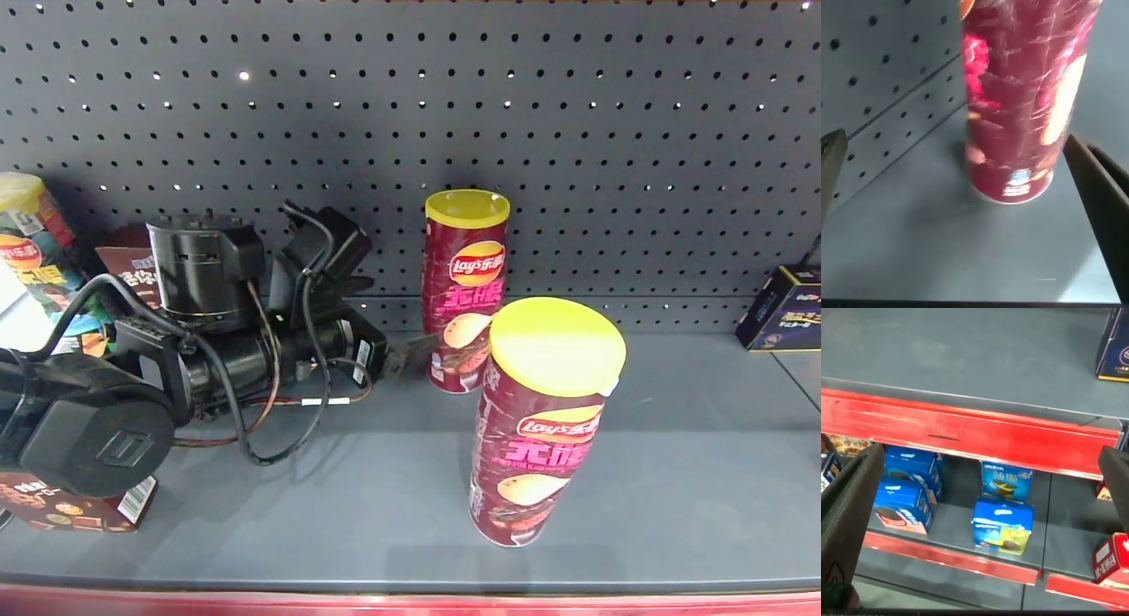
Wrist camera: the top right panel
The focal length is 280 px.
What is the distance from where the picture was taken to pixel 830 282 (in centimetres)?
17.7

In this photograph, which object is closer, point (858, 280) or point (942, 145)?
point (858, 280)

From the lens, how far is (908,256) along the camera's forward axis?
19.4 centimetres

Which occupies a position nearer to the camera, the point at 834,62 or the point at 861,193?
the point at 834,62

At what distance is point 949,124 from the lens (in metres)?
0.251

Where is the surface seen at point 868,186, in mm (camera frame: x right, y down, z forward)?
(-84, 25, 212)

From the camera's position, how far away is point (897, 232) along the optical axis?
201mm

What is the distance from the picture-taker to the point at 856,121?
167 mm

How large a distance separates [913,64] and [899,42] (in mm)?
20

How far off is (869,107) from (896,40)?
4.4 centimetres

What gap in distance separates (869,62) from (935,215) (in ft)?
0.392

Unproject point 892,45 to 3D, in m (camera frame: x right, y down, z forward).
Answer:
(-0.048, -0.064, 0.159)

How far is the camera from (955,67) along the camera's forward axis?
22.1 centimetres

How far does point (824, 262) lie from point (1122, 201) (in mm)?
186

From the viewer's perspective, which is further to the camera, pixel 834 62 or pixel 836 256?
pixel 836 256

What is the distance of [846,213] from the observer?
0.200 metres

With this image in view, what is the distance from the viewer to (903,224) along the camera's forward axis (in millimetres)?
205

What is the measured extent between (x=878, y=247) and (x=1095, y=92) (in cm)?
23.2

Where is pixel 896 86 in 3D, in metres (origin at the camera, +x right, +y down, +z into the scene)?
(-0.052, -0.045, 0.181)

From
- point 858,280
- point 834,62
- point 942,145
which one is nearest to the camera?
point 834,62

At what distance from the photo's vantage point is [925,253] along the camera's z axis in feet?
0.646

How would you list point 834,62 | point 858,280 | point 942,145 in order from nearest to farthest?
point 834,62 → point 858,280 → point 942,145

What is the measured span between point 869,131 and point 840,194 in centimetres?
5.4
